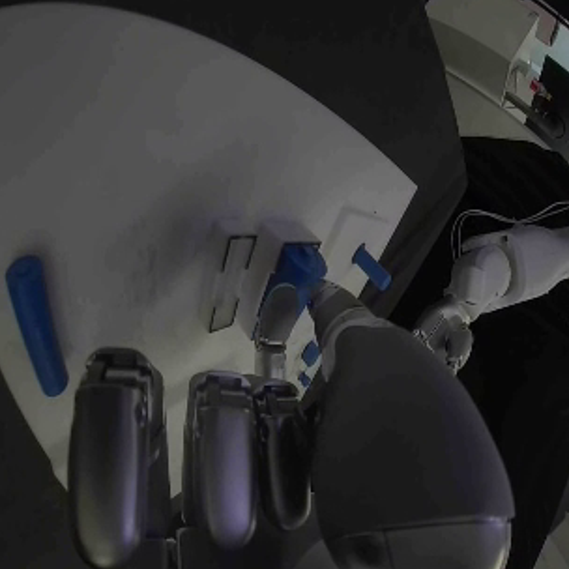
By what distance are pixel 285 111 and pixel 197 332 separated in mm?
119

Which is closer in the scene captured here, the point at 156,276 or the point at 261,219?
the point at 156,276

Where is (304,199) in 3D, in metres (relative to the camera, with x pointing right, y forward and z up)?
(0.013, 0.171, 0.047)

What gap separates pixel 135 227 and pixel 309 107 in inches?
4.06

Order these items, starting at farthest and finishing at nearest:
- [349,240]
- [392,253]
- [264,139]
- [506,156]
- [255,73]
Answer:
1. [506,156]
2. [392,253]
3. [349,240]
4. [264,139]
5. [255,73]

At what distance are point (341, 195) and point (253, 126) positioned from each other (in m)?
0.10

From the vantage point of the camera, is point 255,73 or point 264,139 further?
point 264,139

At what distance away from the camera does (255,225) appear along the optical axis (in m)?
0.15

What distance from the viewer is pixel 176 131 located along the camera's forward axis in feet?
0.31

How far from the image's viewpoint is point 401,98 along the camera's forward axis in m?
0.18

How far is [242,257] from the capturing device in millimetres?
140

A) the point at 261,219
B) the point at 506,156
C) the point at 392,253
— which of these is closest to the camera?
the point at 261,219

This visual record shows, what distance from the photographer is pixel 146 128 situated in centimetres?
8.5

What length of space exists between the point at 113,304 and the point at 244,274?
0.07 m

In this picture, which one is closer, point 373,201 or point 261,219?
point 261,219

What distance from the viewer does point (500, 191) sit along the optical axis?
914mm

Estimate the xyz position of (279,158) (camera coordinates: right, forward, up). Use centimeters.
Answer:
(-0.3, 13.9, 5.7)

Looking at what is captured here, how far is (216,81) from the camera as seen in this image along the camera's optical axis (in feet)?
0.31

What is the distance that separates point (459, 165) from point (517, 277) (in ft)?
0.71

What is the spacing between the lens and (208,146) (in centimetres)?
10.8

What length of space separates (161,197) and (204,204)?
0.02 meters

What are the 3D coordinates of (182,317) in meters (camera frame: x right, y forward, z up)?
(-0.061, 0.144, -0.014)

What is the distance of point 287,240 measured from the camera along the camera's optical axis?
0.15 metres
